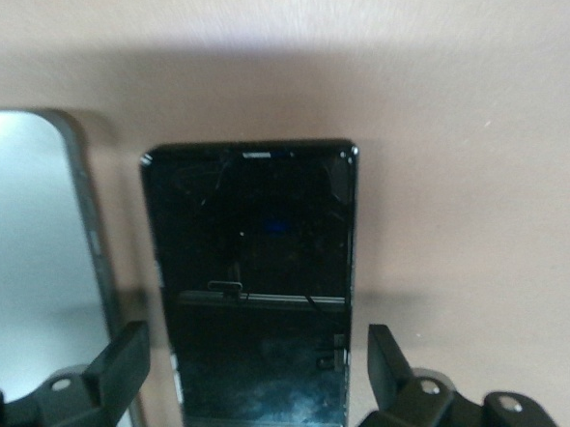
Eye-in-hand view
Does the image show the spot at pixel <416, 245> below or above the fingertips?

Above.

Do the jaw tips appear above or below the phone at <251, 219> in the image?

Below.

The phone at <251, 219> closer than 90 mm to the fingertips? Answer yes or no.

Yes.

